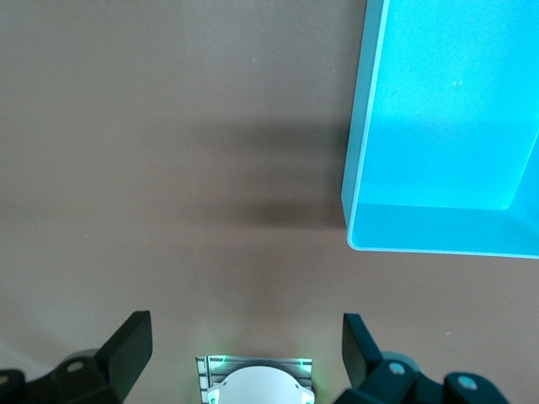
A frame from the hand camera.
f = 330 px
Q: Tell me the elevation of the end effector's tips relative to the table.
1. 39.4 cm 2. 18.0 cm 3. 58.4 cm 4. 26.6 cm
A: 4
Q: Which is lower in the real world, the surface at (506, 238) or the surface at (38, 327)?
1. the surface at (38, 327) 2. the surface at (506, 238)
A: 1
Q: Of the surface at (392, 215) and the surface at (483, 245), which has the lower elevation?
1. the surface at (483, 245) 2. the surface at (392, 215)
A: 2
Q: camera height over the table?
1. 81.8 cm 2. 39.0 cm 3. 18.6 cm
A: 2
